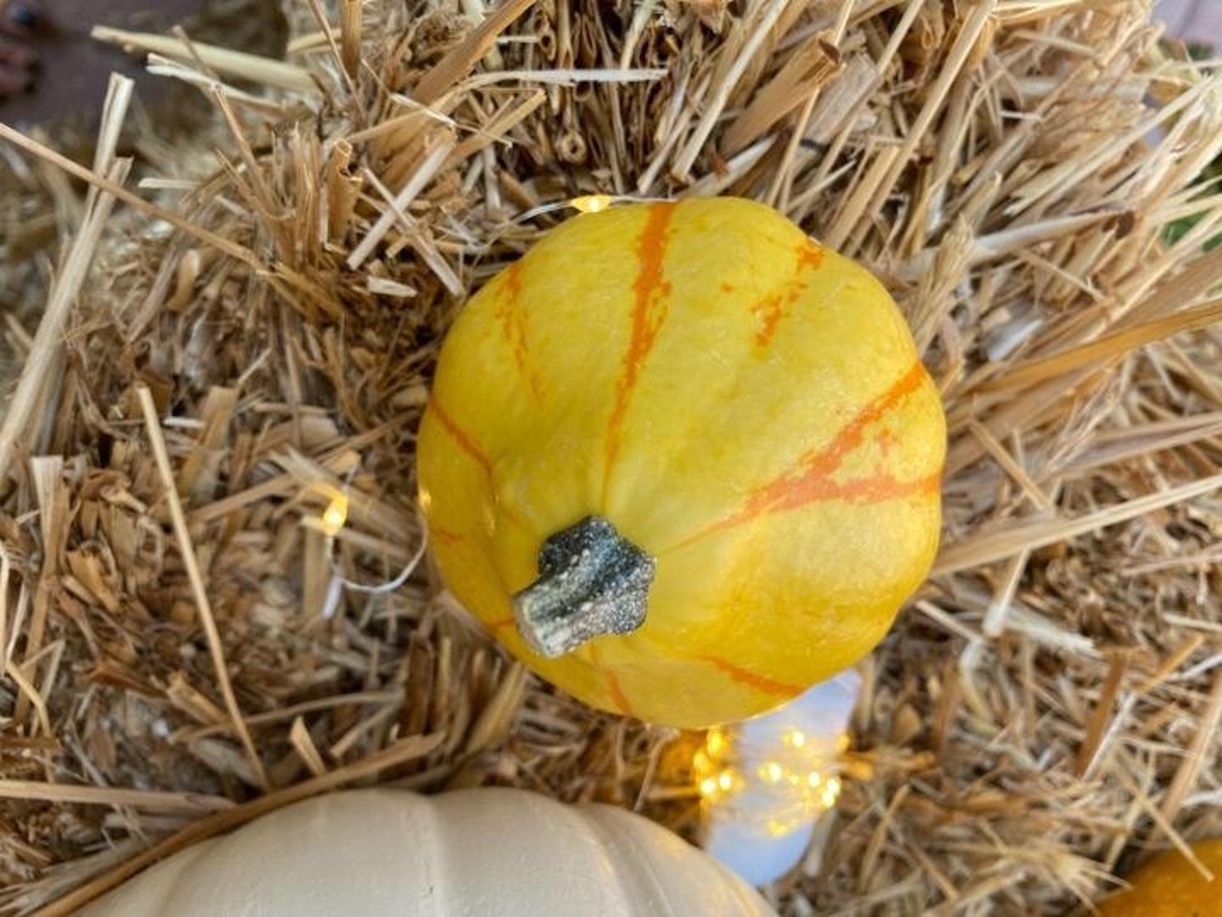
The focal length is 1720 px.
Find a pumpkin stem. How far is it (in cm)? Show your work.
Position in the image: (584, 588)
Opposite edges: (526, 641), (632, 544)
Size in the image = sqrt((632 - 526)^2 + (641 - 544)^2) = 144 px
Actual size: about 2.3 cm
Depth = focal length * actual size / size in the image = 1720 * 2.3 / 144 = 27.5 cm
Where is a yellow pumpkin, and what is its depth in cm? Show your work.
Position in the image: (683, 459)
Opposite edges: (474, 301), (891, 617)
Size in the image = sqrt((891 - 474)^2 + (617 - 301)^2) = 523 px
Actual size: about 9.1 cm
Depth = focal length * actual size / size in the image = 1720 * 9.1 / 523 = 29.9 cm
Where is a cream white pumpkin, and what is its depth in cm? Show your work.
Position in the image: (440, 865)
Opposite edges: (89, 911), (740, 880)
Size in the image = sqrt((740 - 89)^2 + (911 - 880)^2) = 652 px
Actual size: about 12.4 cm
Depth = focal length * actual size / size in the image = 1720 * 12.4 / 652 = 32.7 cm
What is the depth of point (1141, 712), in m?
0.409
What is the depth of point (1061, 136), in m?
0.369
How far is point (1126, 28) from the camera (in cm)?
36.1
